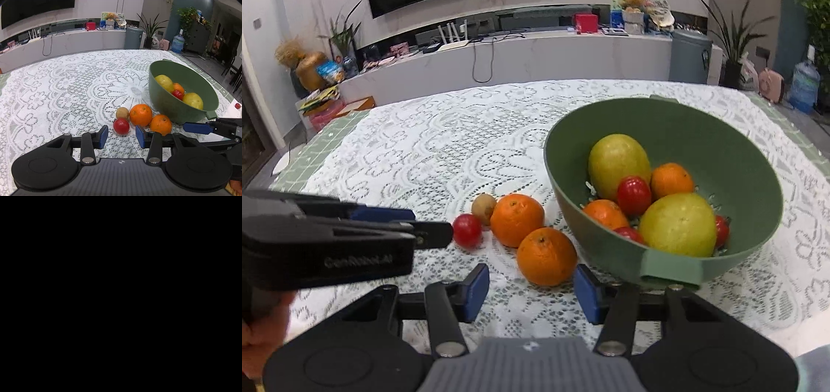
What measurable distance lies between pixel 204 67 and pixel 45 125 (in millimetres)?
2758

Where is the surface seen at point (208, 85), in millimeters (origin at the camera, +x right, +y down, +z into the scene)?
(248, -44, 248)

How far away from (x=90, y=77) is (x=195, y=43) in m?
3.179

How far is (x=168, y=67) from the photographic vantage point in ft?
0.992

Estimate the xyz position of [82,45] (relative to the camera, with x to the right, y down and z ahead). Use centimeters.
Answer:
(-55.6, -79.1, 140.6)

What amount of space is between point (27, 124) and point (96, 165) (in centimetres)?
23.1

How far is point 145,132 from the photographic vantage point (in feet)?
0.369

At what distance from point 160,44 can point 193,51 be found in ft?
4.158

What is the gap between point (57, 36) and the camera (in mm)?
1135

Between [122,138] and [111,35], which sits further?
[111,35]

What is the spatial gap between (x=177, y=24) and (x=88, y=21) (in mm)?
2016

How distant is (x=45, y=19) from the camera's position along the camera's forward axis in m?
1.026

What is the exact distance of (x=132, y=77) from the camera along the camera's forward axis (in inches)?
13.83

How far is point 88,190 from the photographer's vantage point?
38 mm

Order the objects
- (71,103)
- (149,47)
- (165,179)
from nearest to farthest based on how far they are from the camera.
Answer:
(165,179) → (71,103) → (149,47)

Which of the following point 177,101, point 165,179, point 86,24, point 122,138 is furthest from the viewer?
point 86,24

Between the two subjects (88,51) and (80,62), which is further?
(88,51)

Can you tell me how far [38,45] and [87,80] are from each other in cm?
144.4

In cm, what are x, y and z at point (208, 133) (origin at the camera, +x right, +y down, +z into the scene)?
(13.9, 5.3, 13.5)

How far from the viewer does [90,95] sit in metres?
0.273

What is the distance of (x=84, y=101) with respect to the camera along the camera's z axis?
0.840 feet

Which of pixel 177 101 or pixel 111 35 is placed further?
pixel 111 35

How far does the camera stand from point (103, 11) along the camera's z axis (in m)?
1.345
